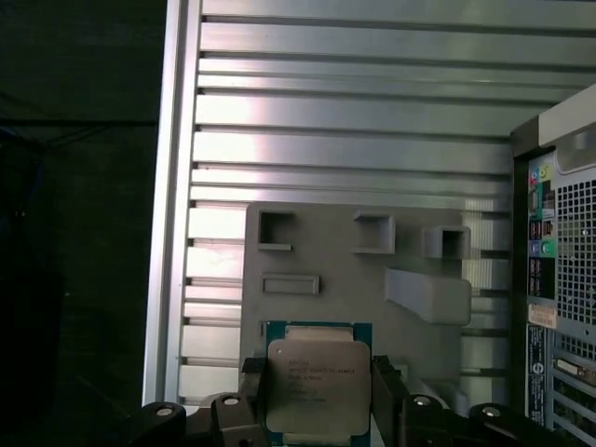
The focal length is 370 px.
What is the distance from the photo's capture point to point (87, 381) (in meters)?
1.198

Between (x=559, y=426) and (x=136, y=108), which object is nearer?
(x=559, y=426)

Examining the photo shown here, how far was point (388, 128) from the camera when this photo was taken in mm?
385

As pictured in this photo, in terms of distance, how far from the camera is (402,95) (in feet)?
1.271

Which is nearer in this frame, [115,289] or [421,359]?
[421,359]

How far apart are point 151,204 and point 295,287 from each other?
101.2cm

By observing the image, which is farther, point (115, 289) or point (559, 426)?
point (115, 289)

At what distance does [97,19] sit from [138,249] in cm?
83.6

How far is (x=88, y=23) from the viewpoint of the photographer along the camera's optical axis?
1298 millimetres

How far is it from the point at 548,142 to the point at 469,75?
118 mm

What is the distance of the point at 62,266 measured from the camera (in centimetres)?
122.4

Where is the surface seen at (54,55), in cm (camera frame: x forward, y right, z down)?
(129.0, -85.4, -60.8)

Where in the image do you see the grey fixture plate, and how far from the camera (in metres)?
(355, 270), 0.369 metres

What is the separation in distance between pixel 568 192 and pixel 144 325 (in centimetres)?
120.5

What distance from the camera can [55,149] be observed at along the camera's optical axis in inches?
49.10

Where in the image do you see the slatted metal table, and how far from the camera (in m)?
(372, 111), 0.387 m

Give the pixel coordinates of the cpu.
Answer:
[311, 383]

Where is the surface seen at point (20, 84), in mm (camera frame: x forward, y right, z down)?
(1283, -967, -503)

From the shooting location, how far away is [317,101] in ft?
1.272

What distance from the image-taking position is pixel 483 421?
10.2 centimetres
